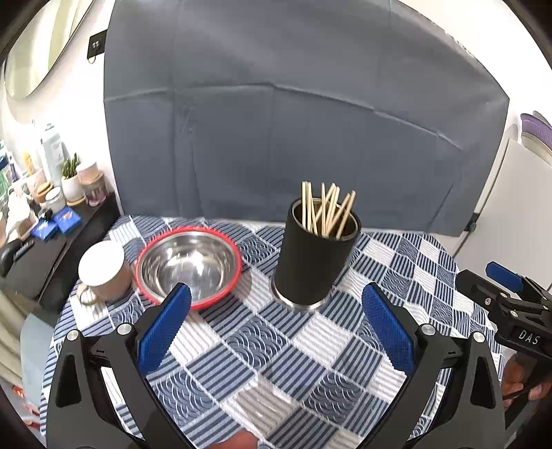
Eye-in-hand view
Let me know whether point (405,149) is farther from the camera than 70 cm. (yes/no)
no
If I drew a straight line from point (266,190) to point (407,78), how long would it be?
41.5 cm
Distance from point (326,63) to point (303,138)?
16.3 cm
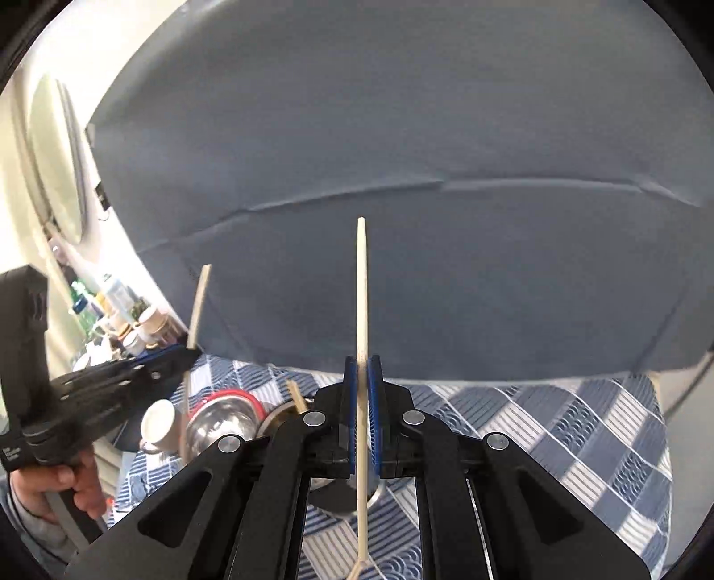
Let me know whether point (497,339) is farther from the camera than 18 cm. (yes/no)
yes
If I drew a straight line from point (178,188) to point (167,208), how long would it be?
5.2 cm
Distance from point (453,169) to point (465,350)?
23.4 cm
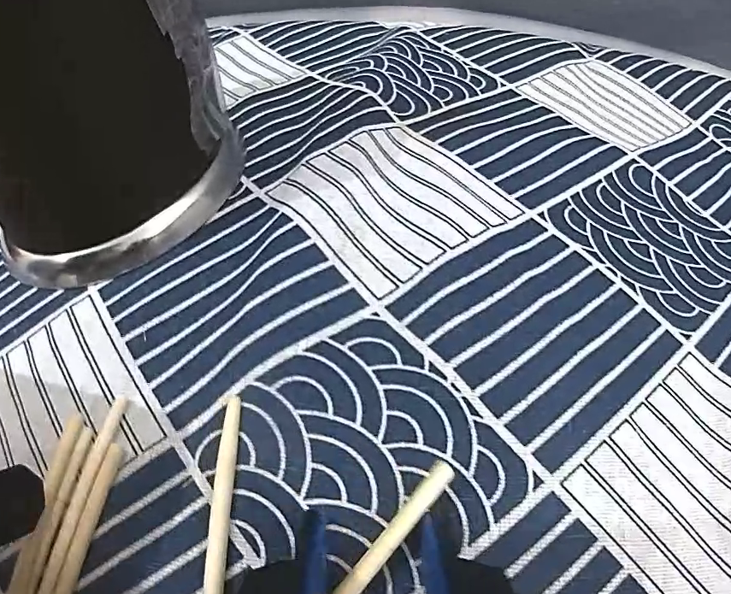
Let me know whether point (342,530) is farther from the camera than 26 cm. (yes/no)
no
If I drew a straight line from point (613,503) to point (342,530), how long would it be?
7.3 cm
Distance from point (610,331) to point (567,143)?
10.3 cm
